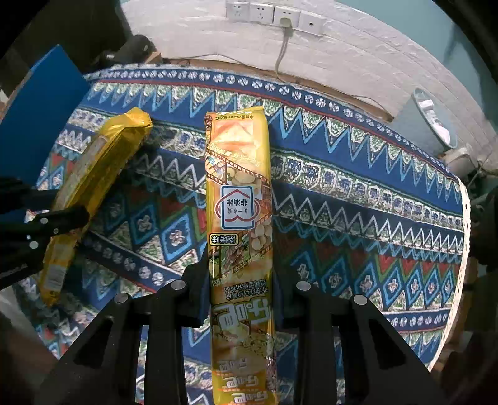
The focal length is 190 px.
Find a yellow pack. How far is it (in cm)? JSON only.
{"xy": [237, 144], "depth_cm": 11.1}
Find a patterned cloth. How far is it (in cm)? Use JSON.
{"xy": [369, 215], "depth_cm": 15.5}
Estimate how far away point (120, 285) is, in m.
0.140
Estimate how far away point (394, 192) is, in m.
0.156
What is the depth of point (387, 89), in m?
0.488
